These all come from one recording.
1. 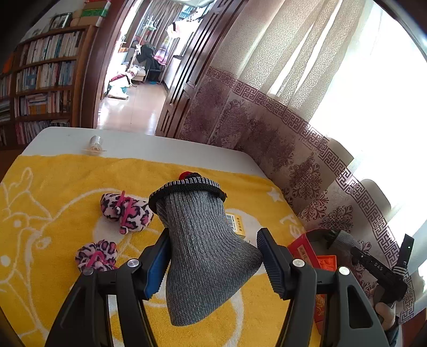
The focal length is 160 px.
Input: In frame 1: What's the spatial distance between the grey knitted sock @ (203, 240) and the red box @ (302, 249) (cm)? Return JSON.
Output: {"value_cm": 29.3}
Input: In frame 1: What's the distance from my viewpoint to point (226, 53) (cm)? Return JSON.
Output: {"value_cm": 57.3}
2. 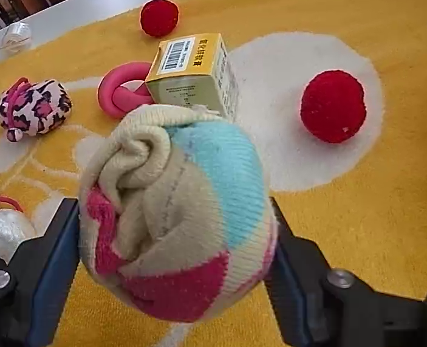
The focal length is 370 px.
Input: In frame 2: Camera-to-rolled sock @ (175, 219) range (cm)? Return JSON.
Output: {"value_cm": 9.1}
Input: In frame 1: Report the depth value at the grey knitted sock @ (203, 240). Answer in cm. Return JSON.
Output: {"value_cm": 9.3}
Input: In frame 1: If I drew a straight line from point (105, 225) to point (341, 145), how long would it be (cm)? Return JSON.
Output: {"value_cm": 62.0}
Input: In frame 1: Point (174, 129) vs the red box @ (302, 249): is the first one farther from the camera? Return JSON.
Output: {"value": true}
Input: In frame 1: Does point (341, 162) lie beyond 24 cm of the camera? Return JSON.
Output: {"value": true}
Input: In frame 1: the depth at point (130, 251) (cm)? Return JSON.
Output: {"value_cm": 20.1}
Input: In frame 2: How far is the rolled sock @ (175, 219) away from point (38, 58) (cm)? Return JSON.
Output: {"value_cm": 40.3}
